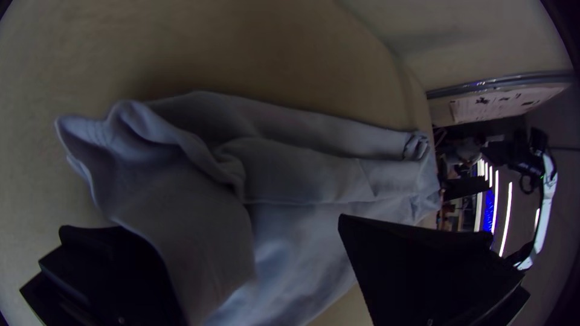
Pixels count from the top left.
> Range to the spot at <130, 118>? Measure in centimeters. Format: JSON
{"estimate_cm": 7.4}
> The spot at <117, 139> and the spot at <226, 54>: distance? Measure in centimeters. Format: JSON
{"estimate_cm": 8.5}
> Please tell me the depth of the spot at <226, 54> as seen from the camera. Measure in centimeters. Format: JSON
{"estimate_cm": 11.9}
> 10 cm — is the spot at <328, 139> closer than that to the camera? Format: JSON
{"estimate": false}
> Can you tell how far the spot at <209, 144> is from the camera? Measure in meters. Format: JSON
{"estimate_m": 0.105}
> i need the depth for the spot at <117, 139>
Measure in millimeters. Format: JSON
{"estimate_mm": 73}
